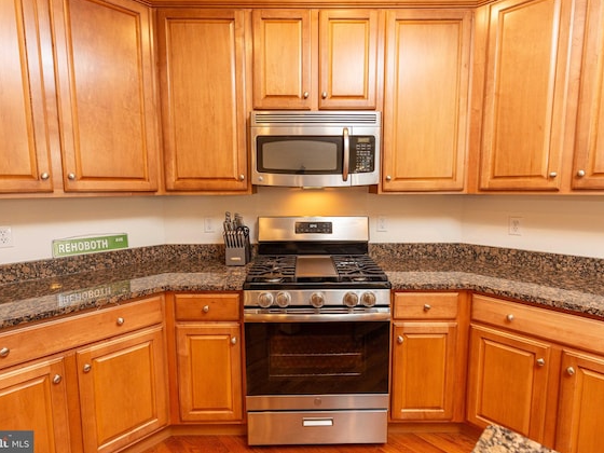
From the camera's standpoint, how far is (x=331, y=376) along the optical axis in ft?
5.68

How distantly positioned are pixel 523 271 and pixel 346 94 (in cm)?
141

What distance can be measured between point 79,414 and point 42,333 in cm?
42

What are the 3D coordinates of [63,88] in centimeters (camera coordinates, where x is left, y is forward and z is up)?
(110, 154, 63)

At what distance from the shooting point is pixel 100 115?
5.48ft

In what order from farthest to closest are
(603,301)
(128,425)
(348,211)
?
(348,211) → (128,425) → (603,301)

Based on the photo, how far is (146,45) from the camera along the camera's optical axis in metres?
1.80

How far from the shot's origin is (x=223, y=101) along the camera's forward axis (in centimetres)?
187

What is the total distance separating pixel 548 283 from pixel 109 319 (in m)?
2.10

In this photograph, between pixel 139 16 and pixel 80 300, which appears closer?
pixel 80 300

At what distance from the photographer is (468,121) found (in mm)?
1868

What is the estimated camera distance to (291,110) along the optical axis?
6.17 feet

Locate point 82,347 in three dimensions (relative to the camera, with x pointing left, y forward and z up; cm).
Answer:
(94, 145, -52)

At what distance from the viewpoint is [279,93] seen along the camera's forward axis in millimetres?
1875

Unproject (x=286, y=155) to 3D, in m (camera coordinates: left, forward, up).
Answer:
(0.09, 1.87, 0.39)

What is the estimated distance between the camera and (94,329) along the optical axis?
1478 mm

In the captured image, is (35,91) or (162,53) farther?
(162,53)

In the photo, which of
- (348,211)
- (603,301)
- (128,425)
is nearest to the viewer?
(603,301)

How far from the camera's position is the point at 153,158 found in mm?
1878

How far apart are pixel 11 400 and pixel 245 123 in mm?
1595

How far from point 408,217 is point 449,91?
815mm

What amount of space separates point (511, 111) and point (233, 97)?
4.85 feet

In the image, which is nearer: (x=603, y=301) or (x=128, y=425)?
(x=603, y=301)
